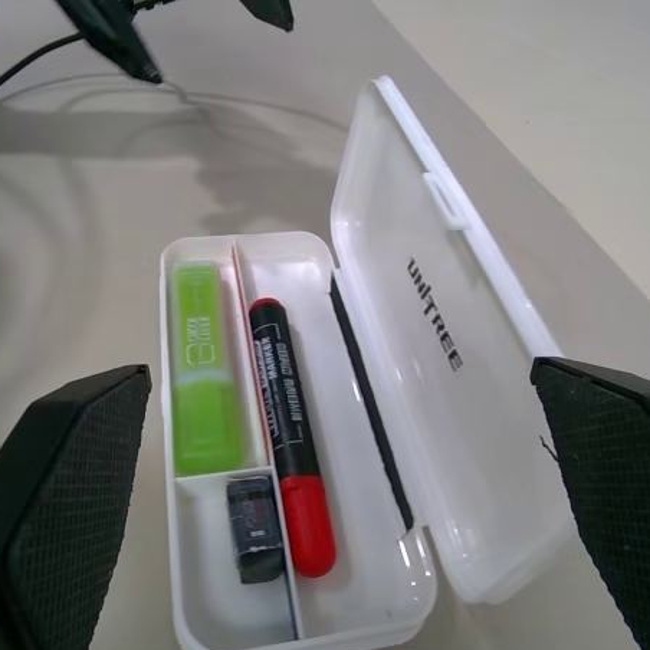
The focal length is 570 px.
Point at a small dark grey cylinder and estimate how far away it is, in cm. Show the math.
Location: (253, 528)
Opposite edges: (247, 478), (264, 581)
Size in pixels = sqrt((264 - 247)^2 + (581 - 478)^2) = 104 px
Physical size: about 3.5 cm
Distance = focal length * physical size / size in pixels = 570 * 3.5 / 104 = 19.2 cm
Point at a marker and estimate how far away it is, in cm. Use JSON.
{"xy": [288, 426], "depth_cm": 21.4}
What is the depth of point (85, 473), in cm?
7.2
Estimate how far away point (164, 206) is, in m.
0.329
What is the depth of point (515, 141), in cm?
41.7
